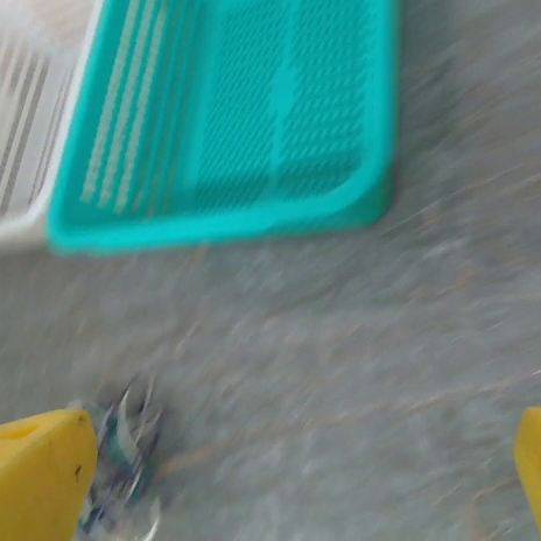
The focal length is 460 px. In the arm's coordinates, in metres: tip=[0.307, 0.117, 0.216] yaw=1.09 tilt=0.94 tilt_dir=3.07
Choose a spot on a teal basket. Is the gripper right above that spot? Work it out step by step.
Teal basket: pixel (233, 118)
Going straight down, the gripper lands at: (473, 434)
Gap right in the picture ≈ -0.174 m
Gap up in the picture ≈ 0.277 m
Picture right, in the arm's axes = (cos(yaw), sin(yaw)) = (cos(1.09), sin(1.09)) = (0.462, 0.887)
Picture up, in the arm's axes = (-sin(yaw), cos(yaw)) = (-0.887, 0.462)
Move = gap right × picture right + gap up × picture up = -0.174 × (0.462, 0.887) + 0.277 × (-0.887, 0.462) = (-0.326, -0.026) m
Goal = tip + move = (0.307, 0.117) + (-0.326, -0.026) = (-0.019, 0.091) m
Distance to move = √((-0.326)² + (-0.026)²) = 0.327 m
Lined up (within 0.02 m)? 0.327 ≥ 0.02, so no
